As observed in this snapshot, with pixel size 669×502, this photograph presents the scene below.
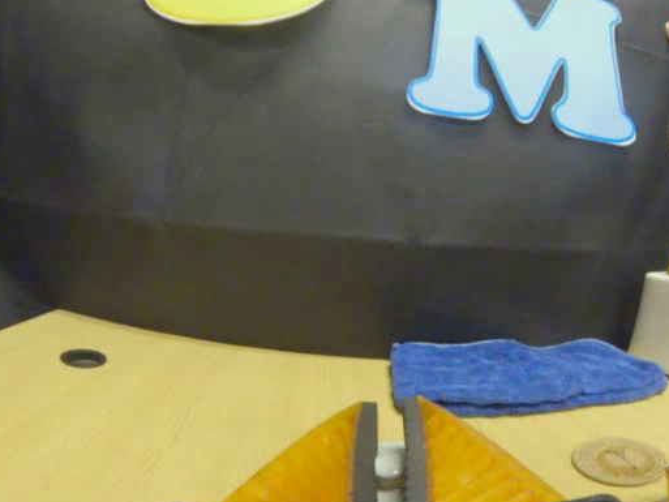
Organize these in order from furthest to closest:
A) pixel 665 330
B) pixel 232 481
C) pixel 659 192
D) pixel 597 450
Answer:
pixel 659 192 > pixel 665 330 > pixel 597 450 > pixel 232 481

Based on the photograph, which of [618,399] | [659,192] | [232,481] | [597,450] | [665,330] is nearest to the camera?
[232,481]

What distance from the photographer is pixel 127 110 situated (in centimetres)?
50.7

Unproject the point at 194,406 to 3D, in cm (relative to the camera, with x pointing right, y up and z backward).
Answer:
(-14.0, -17.3, -36.9)

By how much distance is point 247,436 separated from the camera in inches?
12.89

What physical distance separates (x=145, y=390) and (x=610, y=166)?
2.314ft

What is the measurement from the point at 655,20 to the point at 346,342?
85.8 centimetres

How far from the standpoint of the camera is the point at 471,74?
20.11 inches

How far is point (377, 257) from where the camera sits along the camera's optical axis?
538 mm

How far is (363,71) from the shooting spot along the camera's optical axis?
51.2 centimetres

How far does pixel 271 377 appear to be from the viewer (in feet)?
1.533

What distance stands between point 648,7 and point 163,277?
999mm

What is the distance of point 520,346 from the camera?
523 mm

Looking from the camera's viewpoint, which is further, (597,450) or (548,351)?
(548,351)

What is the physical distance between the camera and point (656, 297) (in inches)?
19.29

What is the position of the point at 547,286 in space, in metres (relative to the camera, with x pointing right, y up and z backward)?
(0.304, -0.062, -0.543)

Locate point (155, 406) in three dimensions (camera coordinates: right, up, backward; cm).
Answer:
(-17.5, -17.1, -35.2)

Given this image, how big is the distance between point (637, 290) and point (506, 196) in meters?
0.303

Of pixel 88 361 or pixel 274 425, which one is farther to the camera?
pixel 88 361

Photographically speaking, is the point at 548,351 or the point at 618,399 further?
the point at 548,351

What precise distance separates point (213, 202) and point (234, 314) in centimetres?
17.2

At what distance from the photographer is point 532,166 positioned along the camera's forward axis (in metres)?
0.523

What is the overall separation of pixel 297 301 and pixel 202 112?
0.315 metres
